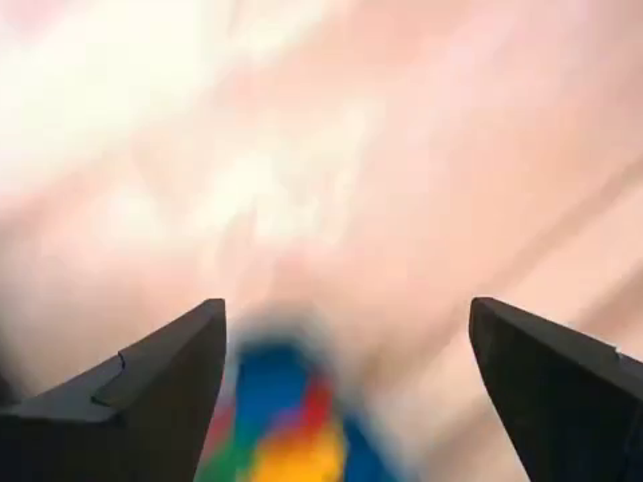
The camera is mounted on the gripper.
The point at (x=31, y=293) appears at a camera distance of 0.239 meters.
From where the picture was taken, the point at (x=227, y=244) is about 0.249 meters away.
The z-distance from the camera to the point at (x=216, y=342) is 0.096 meters.
